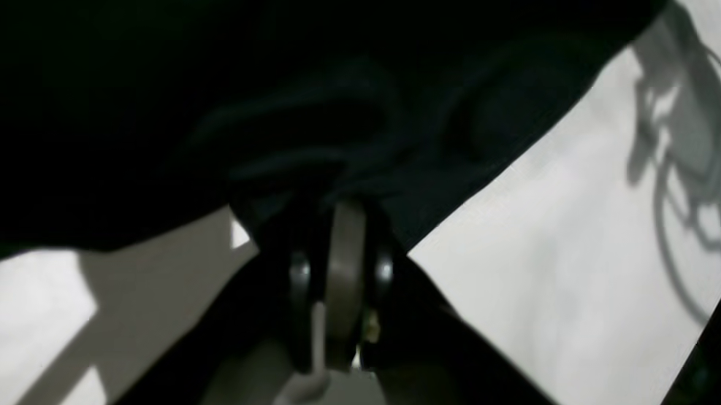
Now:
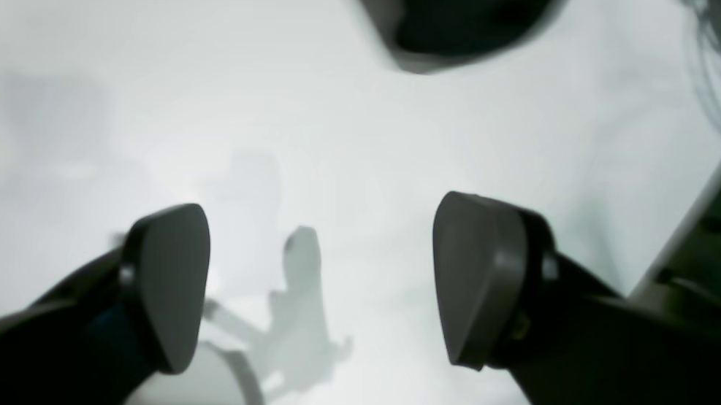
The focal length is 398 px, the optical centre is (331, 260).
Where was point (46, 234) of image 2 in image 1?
out of view
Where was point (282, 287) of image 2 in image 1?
out of view
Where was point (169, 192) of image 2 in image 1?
out of view
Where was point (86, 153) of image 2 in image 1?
out of view
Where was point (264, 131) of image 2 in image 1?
out of view
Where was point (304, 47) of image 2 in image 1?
out of view
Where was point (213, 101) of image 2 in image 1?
out of view
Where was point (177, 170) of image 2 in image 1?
out of view
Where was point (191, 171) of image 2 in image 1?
out of view
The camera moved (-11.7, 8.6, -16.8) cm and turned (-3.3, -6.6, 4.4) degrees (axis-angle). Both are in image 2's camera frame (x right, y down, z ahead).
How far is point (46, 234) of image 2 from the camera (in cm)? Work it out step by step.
In image 1: out of view, so can't triangulate
Depth ≈ 20.7 cm
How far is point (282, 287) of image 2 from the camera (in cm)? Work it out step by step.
In image 1: out of view, so can't triangulate
Depth ≈ 24.7 cm
